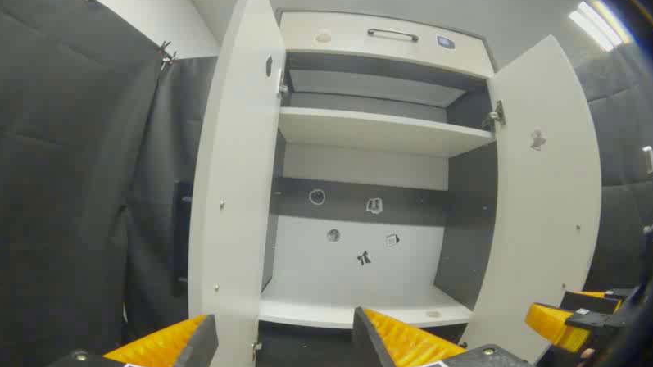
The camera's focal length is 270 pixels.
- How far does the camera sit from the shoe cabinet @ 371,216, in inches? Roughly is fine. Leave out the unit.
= 29
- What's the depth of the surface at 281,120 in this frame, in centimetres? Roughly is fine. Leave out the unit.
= 55
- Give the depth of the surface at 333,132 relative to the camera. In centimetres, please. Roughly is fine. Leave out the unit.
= 63
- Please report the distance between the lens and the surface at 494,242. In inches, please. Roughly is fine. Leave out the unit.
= 19
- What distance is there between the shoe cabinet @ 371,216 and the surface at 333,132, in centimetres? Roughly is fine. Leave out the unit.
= 29
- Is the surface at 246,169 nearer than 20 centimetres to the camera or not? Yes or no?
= no
